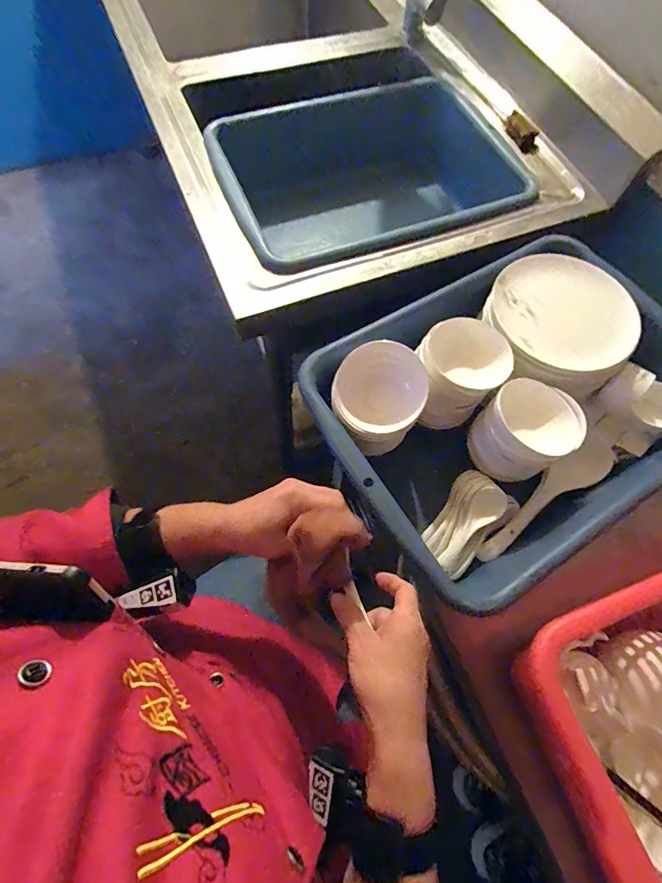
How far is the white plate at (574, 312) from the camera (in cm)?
59.3
